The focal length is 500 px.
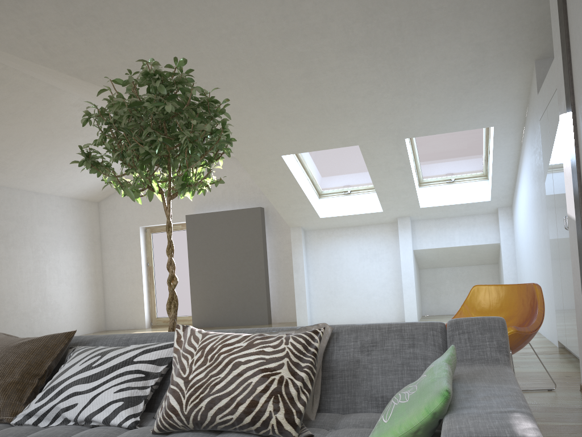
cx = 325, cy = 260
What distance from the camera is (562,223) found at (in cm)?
429

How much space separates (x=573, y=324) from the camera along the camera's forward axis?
4168 millimetres

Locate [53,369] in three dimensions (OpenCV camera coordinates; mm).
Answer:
(-1127, 449, 2089)

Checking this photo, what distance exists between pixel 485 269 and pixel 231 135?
502 centimetres

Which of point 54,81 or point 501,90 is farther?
point 54,81

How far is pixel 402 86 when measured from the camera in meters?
5.41

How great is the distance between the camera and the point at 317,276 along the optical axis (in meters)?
8.75

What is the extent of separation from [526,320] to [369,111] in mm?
3295

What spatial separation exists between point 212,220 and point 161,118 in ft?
24.9

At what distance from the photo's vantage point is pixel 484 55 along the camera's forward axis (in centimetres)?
497

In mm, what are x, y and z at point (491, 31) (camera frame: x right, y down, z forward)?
(1540, -2133, 4696)

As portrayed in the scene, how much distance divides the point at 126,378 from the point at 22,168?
26.7 feet

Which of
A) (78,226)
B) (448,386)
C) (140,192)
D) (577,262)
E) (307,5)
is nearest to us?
(448,386)

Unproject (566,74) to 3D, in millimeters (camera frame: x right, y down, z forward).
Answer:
(1416, -1092, 2970)

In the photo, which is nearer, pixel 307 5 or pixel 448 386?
pixel 448 386

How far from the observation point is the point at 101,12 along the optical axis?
463 centimetres

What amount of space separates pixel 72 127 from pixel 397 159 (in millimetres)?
5143

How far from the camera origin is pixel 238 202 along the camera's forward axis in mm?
10082

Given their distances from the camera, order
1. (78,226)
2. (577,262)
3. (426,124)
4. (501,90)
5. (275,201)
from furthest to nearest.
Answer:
(78,226), (275,201), (426,124), (501,90), (577,262)

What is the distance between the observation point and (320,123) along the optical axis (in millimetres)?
6035

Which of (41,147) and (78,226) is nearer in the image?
(41,147)

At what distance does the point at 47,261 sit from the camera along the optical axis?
9.47 m

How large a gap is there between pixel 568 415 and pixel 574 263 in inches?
38.2
